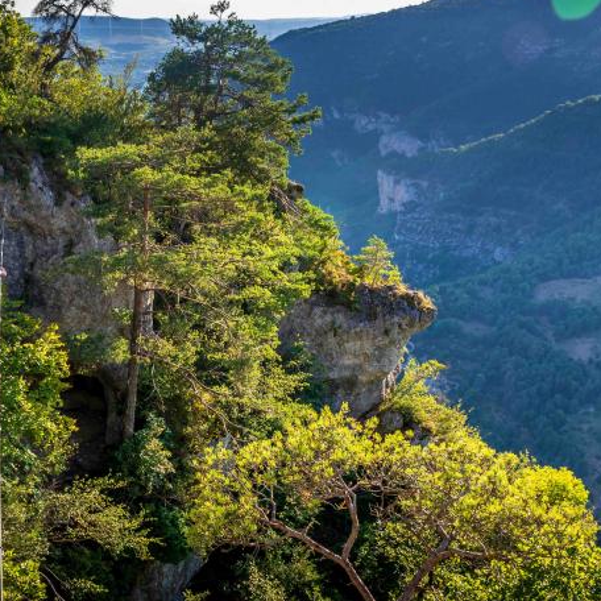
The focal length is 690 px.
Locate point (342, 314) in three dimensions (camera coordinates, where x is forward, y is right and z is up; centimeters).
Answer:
(3018, 181, -62)

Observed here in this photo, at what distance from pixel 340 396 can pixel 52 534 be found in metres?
16.8

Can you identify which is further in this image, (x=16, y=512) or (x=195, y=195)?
(x=195, y=195)

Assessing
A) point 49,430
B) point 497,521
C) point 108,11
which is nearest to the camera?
point 497,521

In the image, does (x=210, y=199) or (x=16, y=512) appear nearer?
(x=16, y=512)

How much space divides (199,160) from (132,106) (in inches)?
122

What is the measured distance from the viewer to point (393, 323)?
30.5 meters

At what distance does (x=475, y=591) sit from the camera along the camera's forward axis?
606 inches

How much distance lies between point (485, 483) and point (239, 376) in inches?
343

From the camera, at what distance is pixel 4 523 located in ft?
44.2

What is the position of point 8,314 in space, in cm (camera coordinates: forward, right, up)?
(1753, -744, -36)

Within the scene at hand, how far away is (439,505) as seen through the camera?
1225 cm

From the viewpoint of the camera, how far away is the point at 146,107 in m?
26.3

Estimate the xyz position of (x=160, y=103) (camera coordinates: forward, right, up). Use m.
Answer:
(32.42, -6.53, 9.14)

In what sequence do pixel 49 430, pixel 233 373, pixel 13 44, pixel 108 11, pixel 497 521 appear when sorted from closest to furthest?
pixel 497 521
pixel 49 430
pixel 233 373
pixel 13 44
pixel 108 11

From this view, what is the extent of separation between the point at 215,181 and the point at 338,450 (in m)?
9.18

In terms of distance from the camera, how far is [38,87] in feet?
80.6

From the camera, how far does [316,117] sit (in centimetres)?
3181

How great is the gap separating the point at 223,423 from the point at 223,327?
3062 millimetres

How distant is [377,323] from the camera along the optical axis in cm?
3036

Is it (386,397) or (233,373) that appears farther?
(386,397)

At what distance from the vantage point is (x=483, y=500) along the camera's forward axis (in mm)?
11834

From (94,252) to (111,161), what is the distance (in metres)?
2.21
